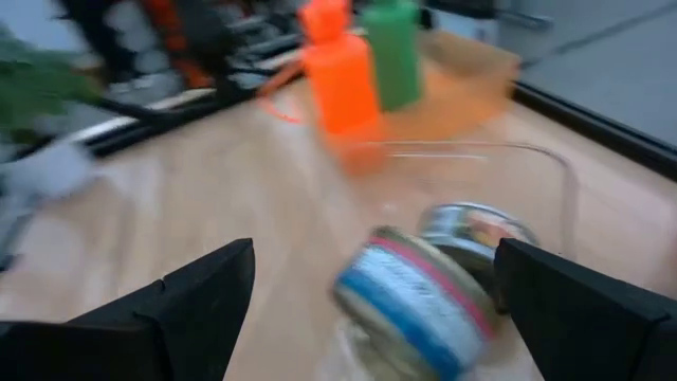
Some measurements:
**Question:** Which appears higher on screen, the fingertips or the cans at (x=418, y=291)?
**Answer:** The fingertips

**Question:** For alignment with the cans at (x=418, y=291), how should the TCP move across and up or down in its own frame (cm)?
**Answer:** Right 2.4 cm, then down 4.1 cm

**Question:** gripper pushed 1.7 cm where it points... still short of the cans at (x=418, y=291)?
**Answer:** Yes

